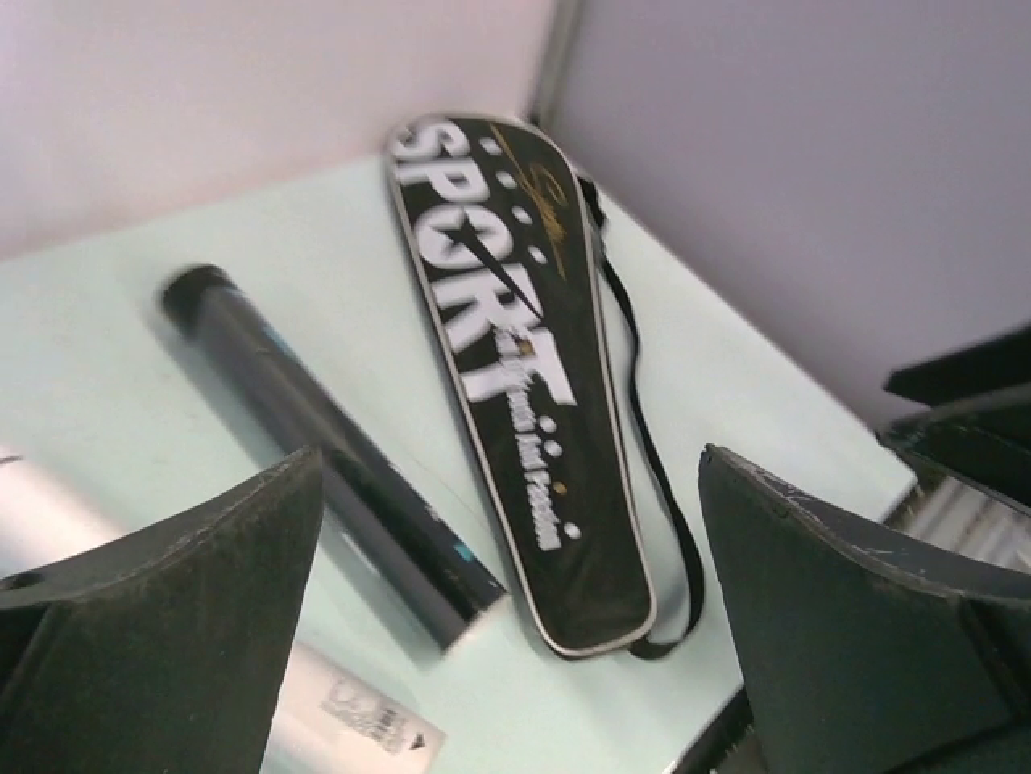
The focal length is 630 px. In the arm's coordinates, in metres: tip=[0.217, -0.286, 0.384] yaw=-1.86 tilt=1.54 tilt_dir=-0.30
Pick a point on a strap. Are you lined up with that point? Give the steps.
Strap: pixel (646, 649)
Going straight down, the gripper lands at: (409, 715)
Error right in the picture ≈ 0.184 m
Error up in the picture ≈ 0.061 m
Picture right, in the arm's axes = (cos(yaw), sin(yaw)) = (cos(-1.86), sin(-1.86)) = (-0.285, -0.958)
Picture up, in the arm's axes = (-sin(yaw), cos(yaw)) = (0.958, -0.285)
Move = error right × picture right + error up × picture up = 0.184 × (-0.285, -0.958) + 0.061 × (0.958, -0.285) = (0.006, -0.194) m
Goal = tip + move = (0.217, -0.286) + (0.006, -0.194) = (0.223, -0.480) m
Length of the move = √(0.006² + (-0.194)²) = 0.194 m
Lined up (within 0.02 m)? 0.194 ≥ 0.02, so no
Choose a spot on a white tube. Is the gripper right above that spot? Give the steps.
White tube: pixel (334, 724)
Going straight down, the gripper lands at: (409, 715)
Error right in the picture ≈ -0.045 m
Error up in the picture ≈ -0.008 m
Picture right, in the arm's axes = (cos(yaw), sin(yaw)) = (cos(-1.86), sin(-1.86)) = (-0.285, -0.958)
Picture up, in the arm's axes = (-sin(yaw), cos(yaw)) = (0.958, -0.285)
Move = error right × picture right + error up × picture up = -0.045 × (-0.285, -0.958) + (-0.008) × (0.958, -0.285) = (0.005, 0.045) m
Goal = tip + move = (0.217, -0.286) + (0.005, 0.045) = (0.222, -0.241) m
Length of the move = √(0.005² + 0.045²) = 0.045 m
Lined up (within 0.02 m)? 0.045 ≥ 0.02, so no
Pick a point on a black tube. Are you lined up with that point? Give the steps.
Black tube: pixel (448, 589)
Going straight down, the gripper lands at: (409, 715)
Error right in the picture ≈ 0.019 m
Error up in the picture ≈ 0.080 m
Picture right, in the arm's axes = (cos(yaw), sin(yaw)) = (cos(-1.86), sin(-1.86)) = (-0.285, -0.958)
Picture up, in the arm's axes = (-sin(yaw), cos(yaw)) = (0.958, -0.285)
Move = error right × picture right + error up × picture up = 0.019 × (-0.285, -0.958) + 0.080 × (0.958, -0.285) = (0.071, -0.041) m
Goal = tip + move = (0.217, -0.286) + (0.071, -0.041) = (0.288, -0.327) m
Length of the move = √(0.071² + (-0.041)²) = 0.082 m
Lined up (within 0.02 m)? 0.082 ≥ 0.02, so no
